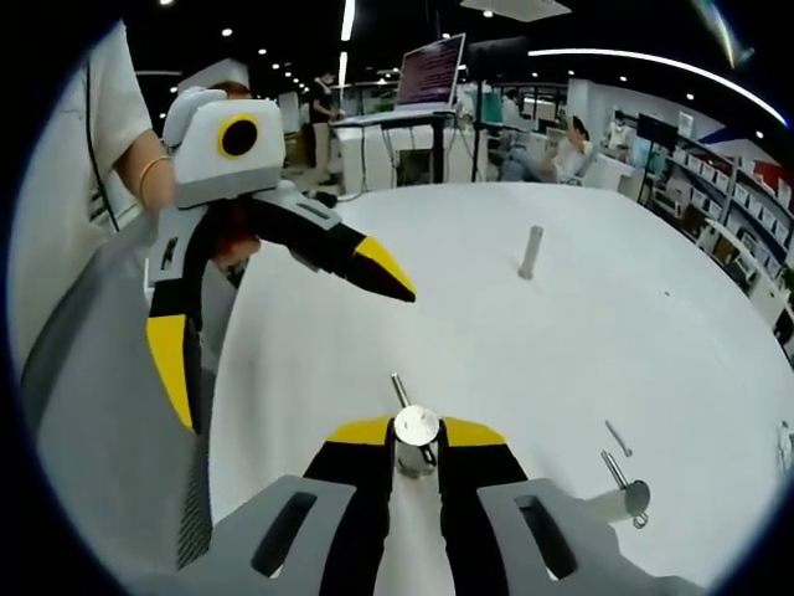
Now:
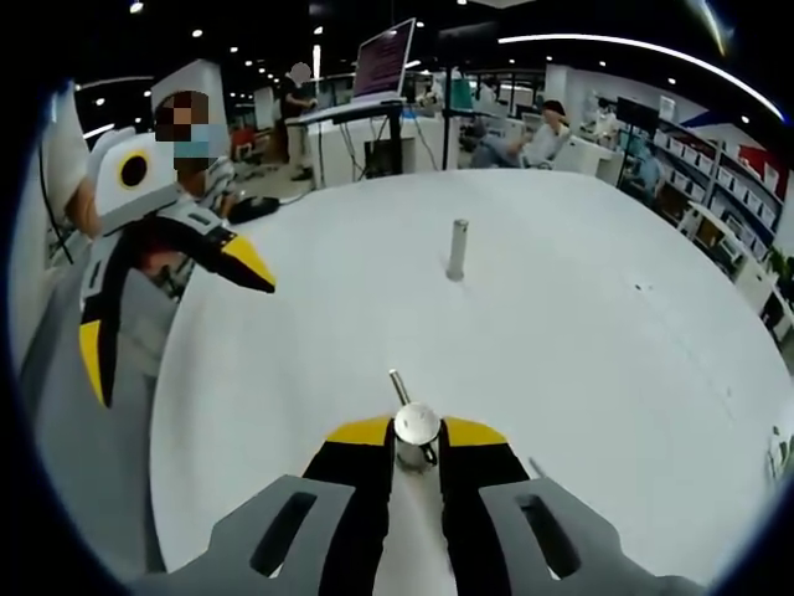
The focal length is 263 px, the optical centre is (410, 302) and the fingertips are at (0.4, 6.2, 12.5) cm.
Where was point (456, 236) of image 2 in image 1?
[532, 240]
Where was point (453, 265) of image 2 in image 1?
[525, 265]
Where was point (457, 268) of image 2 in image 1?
[527, 269]
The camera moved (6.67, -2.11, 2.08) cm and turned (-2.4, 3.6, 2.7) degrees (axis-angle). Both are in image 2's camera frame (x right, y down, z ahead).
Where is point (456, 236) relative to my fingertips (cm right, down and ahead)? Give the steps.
Match in image 1: (532, 240)
Lens distortion: too large to triangulate
Depth by eye ~ 23.5 cm
Right of the camera ~ 4.3 cm
Down from the camera ~ -6.2 cm
From the fingertips = (right, down, depth) - fingertips = (4.3, -6.2, 23.5) - (0.4, 6.2, 12.5) = (3.9, -12.4, 11.0) cm
Between the fingers? no
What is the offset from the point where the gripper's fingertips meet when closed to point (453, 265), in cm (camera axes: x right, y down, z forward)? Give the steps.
Match in image 1: (525, 265)
Lens distortion: too large to triangulate
Depth by eye ~ 25.7 cm
Right of the camera = (x - centre x) * depth / focal length = (453 - 410) * 25.7 / 263 = 4.2 cm
Down from the camera = (y - centre y) * depth / focal length = (265 - 302) * 25.7 / 263 = -3.6 cm
From the fingertips = (right, down, depth) - fingertips = (4.2, -3.6, 25.7) - (0.4, 6.2, 12.5) = (3.8, -9.8, 13.2) cm
Between the fingers? no
